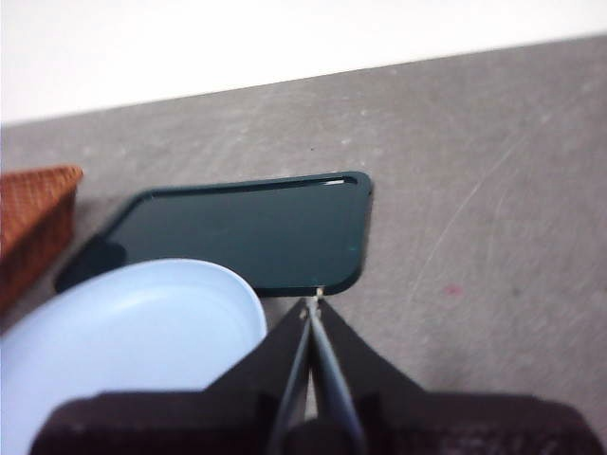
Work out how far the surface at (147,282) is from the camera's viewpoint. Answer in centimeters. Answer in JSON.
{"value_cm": 32.3}

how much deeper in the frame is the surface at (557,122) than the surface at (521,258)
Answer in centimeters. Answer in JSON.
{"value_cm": 14.0}

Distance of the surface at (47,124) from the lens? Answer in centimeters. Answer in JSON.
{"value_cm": 81.3}

